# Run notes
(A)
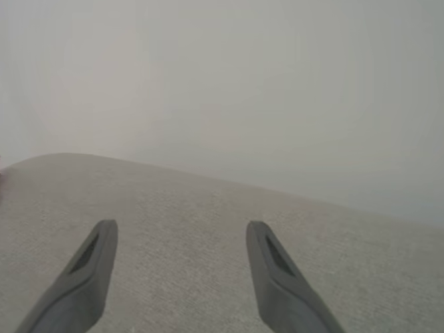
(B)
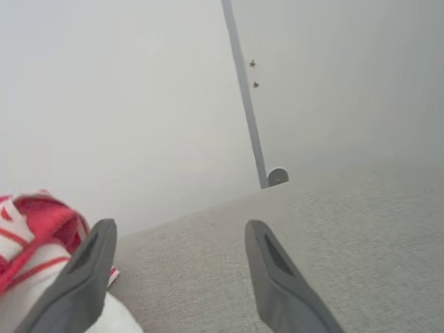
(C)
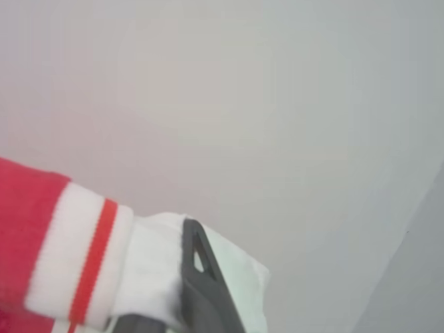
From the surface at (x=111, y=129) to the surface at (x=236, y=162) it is 122 millimeters.
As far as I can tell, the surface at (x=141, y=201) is 287 millimeters from the camera.
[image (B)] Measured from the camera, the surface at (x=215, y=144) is 569 millimeters away.
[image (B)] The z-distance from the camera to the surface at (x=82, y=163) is 518 millimeters.
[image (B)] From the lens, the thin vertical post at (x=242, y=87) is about 552 millimeters away.
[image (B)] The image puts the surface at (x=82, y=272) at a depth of 81 millimeters.
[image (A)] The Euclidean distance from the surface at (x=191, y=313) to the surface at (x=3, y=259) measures 178 millimeters.
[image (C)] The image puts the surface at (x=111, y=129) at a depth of 293 millimeters.
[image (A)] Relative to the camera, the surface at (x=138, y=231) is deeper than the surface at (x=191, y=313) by 79 millimeters.
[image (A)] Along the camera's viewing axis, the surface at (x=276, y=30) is 398 millimeters out.
